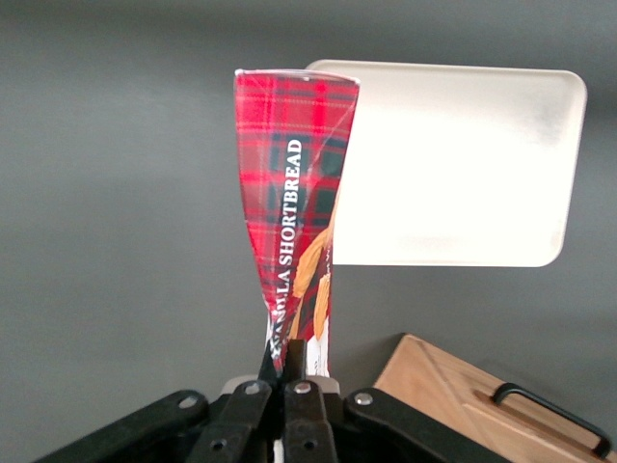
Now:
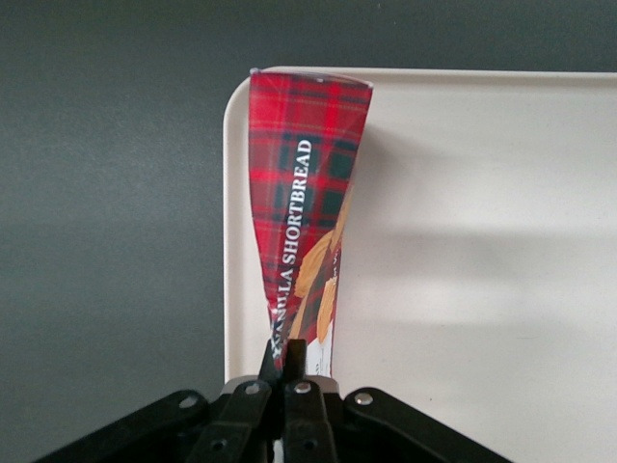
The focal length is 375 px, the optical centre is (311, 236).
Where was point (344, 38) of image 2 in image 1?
[360, 48]
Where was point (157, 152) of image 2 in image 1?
hidden
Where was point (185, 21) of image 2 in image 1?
[285, 38]
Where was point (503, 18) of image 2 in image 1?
[431, 42]
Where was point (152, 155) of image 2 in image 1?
hidden
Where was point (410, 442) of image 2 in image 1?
on the gripper
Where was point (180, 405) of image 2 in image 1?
on the gripper
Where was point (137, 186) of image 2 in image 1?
hidden
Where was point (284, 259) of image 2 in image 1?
moved
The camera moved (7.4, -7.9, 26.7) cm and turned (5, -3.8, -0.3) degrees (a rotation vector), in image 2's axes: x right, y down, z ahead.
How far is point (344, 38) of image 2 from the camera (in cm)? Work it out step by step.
In image 1: (360, 48)
Lens distortion: small
With the camera's turn undone = (360, 48) rotated by (-5, 3.8, 0.3) degrees = (384, 86)
Disparity in y = 86 - 38 = 48 px
Pixels from centre = 86 - 236 = -150 px
Depth = (focal length · move down - pixels from centre · move ahead) / disparity = (375 · (-7.9) - (-150) · 26.7) / 48 = (-2962.5 - (-4005)) / 48 = 1042.5 / 48 = 21.7 cm
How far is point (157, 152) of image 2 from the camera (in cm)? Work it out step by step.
In image 1: hidden, so can't triangulate
Depth by eye ≈ 22.8 cm
